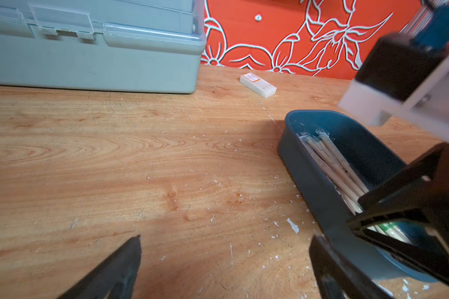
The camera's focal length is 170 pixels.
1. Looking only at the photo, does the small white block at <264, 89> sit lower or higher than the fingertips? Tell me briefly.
The small white block at <264, 89> is higher in the photo.
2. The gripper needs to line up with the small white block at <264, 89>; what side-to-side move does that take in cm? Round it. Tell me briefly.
Best guess: 11 cm right.
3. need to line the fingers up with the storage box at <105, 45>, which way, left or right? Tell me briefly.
Pretty sure it's left.
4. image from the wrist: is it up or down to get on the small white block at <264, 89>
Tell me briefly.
Up, in the camera frame.
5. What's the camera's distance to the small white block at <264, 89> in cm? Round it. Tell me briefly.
Roughly 44 cm.
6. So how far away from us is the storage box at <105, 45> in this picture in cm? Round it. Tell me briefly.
Its depth is about 28 cm.
